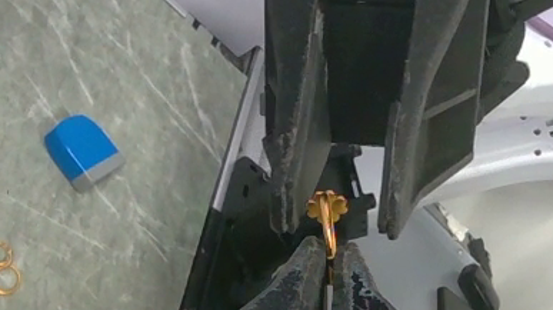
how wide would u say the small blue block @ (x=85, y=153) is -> Close to 1.7 in.
